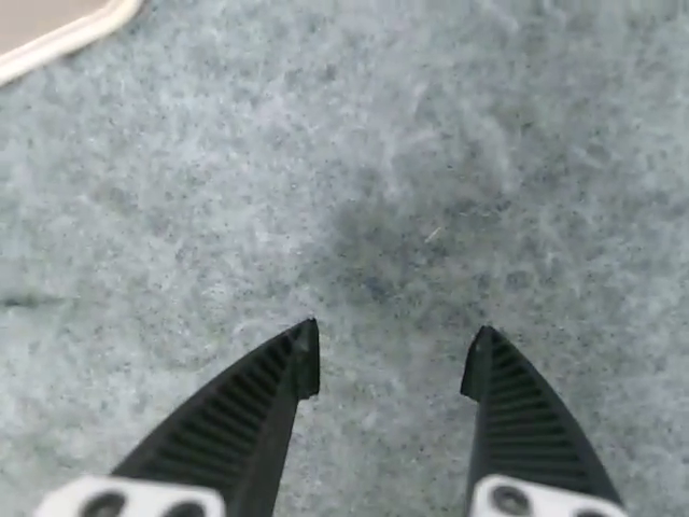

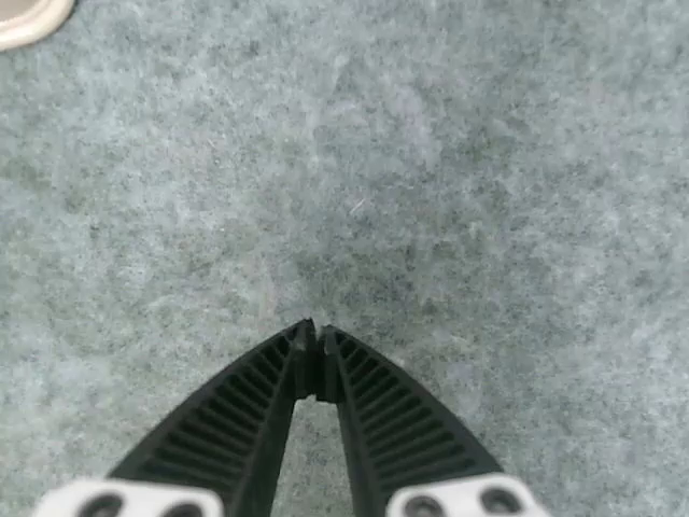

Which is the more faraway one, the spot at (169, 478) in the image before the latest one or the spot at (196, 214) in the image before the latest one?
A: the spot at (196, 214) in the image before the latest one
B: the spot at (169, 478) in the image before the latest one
A
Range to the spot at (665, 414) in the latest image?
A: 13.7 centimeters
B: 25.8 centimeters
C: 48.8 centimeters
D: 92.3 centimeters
A
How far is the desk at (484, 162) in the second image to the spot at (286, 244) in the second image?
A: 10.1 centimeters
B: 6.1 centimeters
B
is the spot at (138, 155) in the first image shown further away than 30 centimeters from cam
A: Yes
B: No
B
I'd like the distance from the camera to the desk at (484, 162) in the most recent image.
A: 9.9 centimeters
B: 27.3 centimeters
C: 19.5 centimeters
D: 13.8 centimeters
D
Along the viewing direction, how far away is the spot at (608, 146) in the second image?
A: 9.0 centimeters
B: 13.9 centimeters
B
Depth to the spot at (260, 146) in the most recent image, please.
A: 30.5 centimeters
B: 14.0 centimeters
B
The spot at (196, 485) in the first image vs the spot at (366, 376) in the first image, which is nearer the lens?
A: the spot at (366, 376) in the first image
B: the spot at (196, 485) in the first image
B
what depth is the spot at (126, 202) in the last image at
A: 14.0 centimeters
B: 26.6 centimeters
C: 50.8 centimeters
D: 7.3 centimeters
A
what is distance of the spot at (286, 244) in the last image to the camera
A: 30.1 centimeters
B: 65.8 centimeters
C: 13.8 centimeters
C
